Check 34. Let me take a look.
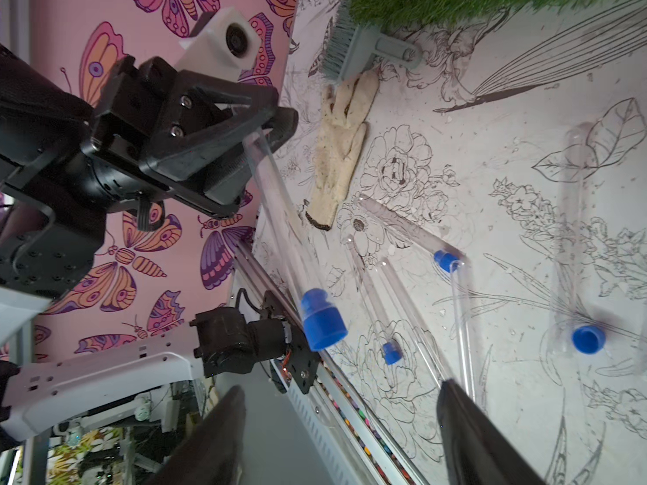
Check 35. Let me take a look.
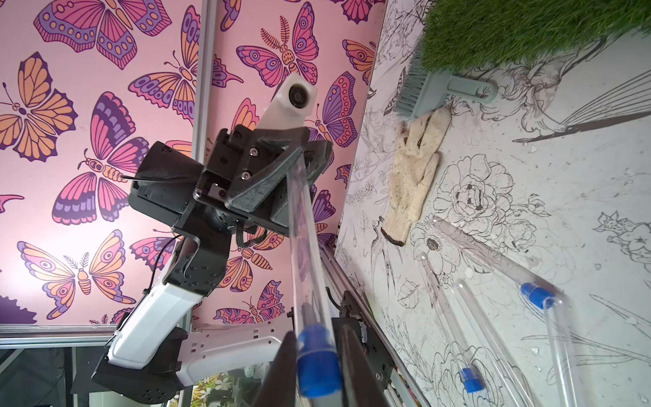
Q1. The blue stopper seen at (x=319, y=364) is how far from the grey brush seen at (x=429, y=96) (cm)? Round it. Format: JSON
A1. {"result_cm": 41}

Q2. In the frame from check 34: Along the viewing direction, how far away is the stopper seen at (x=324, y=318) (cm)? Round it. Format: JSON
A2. {"result_cm": 12}

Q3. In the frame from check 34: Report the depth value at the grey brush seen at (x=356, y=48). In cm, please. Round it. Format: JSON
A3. {"result_cm": 39}

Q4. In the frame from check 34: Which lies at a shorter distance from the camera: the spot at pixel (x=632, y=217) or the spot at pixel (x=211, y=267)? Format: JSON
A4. {"result": "spot at pixel (x=632, y=217)"}

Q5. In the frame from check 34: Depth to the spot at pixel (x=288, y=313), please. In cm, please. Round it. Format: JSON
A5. {"result_cm": 53}

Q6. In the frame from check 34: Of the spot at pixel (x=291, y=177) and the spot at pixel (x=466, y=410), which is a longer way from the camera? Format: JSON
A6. {"result": "spot at pixel (x=291, y=177)"}

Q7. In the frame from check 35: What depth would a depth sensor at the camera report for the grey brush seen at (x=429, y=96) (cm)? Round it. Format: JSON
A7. {"result_cm": 40}

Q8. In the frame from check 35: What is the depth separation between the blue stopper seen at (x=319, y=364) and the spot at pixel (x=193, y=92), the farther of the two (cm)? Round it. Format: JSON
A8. {"result_cm": 50}

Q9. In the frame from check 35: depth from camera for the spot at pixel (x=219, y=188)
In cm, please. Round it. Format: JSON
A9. {"result_cm": 20}

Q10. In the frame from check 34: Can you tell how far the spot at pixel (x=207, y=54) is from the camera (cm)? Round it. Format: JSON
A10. {"result_cm": 22}

